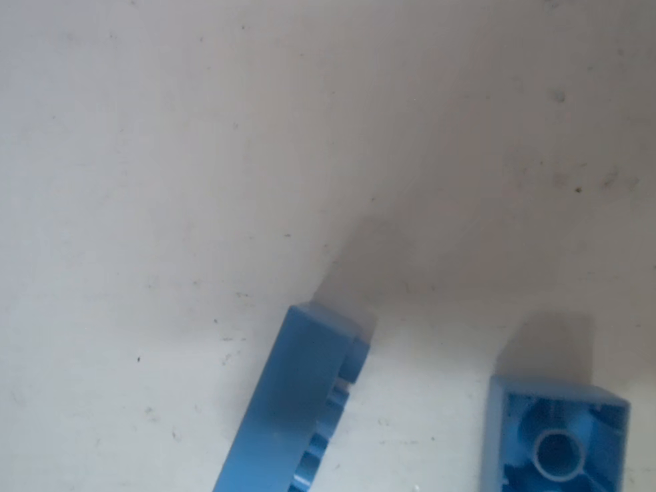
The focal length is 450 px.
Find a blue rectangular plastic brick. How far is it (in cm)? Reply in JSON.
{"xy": [319, 347], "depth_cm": 12.2}
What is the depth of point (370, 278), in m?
0.149
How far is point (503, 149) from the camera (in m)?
0.142
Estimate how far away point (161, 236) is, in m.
0.159
